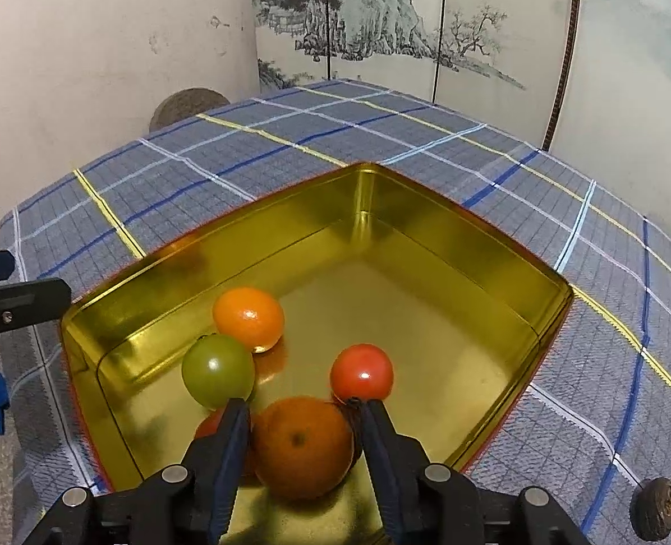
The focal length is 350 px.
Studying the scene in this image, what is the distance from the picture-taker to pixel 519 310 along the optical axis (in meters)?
0.205

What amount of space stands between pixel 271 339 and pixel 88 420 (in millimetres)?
98

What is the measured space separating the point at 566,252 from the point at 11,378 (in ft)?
1.545

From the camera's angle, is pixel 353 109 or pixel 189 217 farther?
pixel 353 109

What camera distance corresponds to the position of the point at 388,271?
235mm

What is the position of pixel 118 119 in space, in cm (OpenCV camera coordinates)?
(-96.3, -74.8, 124.9)

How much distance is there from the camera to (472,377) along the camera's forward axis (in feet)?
0.584

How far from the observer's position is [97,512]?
0.170ft

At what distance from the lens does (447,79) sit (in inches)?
38.14

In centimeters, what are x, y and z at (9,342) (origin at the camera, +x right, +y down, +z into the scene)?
(-25.0, 4.3, 17.3)

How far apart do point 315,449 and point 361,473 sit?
54mm

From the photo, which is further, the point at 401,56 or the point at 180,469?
the point at 401,56

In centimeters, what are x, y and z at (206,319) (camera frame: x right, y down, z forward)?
(-7.8, 2.7, 19.7)

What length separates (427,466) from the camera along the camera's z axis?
74 mm

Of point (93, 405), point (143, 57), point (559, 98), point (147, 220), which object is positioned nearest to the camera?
point (93, 405)

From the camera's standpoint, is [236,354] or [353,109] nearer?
[236,354]

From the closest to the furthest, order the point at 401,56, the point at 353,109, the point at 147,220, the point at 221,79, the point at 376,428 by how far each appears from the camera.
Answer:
1. the point at 376,428
2. the point at 147,220
3. the point at 353,109
4. the point at 401,56
5. the point at 221,79

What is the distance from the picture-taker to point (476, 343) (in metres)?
0.194

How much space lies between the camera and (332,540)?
11.4 centimetres

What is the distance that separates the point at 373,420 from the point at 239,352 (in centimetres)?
7.6

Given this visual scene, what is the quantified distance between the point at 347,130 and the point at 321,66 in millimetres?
1138

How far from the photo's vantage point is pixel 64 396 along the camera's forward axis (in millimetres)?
151

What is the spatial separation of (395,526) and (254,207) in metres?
0.185
